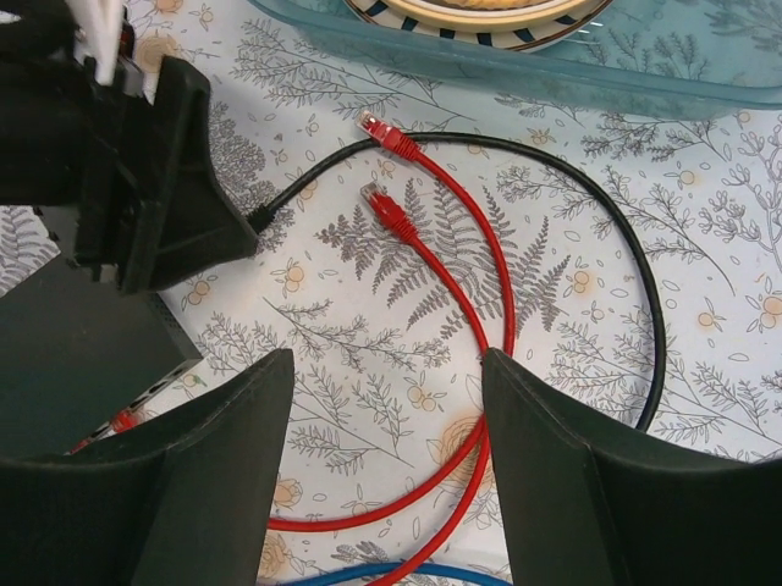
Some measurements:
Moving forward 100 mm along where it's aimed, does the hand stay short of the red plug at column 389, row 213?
Yes.

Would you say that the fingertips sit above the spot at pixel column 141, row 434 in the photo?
Yes.

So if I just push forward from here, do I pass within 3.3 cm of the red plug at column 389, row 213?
No.

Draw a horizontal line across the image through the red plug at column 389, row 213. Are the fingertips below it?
Yes.

